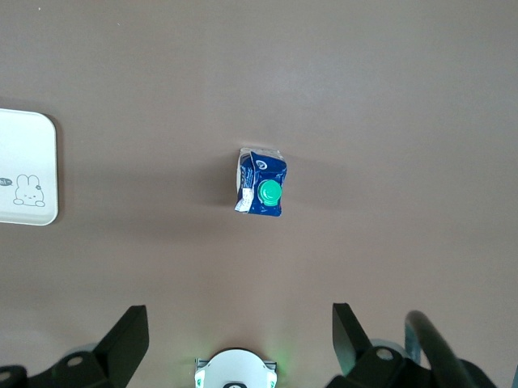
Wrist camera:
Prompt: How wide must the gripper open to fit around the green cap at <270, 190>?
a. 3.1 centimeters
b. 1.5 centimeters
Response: a

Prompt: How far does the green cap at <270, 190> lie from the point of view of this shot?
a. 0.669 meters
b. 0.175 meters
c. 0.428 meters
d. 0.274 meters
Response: c

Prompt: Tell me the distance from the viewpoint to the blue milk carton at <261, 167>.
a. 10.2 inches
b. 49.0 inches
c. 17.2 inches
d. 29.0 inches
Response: c

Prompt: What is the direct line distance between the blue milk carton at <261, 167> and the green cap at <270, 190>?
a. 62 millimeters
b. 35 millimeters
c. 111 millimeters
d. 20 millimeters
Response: b

